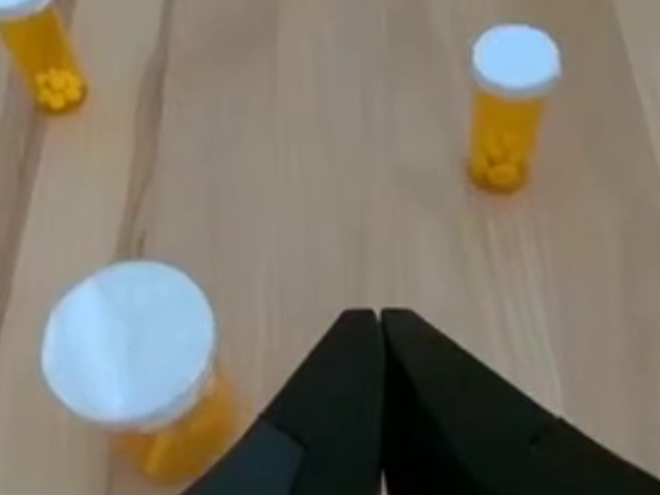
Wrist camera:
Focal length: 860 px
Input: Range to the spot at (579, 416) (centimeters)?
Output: Approximately 26.8 centimeters
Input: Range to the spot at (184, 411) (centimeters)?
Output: Approximately 21.5 centimeters
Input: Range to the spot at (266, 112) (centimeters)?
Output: Approximately 33.8 centimeters
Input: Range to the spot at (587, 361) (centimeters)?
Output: Approximately 27.7 centimeters
